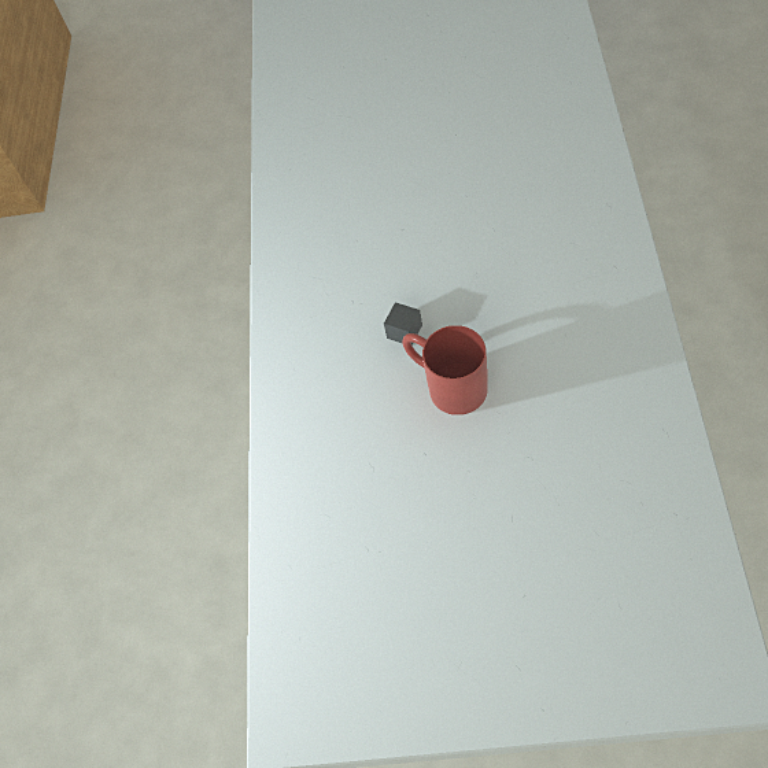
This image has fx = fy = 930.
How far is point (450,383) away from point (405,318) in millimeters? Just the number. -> 136
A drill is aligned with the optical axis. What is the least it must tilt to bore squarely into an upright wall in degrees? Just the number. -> 59
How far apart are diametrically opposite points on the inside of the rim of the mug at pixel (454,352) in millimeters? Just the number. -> 67
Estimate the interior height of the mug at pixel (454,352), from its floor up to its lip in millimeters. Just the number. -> 77
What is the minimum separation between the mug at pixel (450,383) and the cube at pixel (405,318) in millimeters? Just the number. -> 21
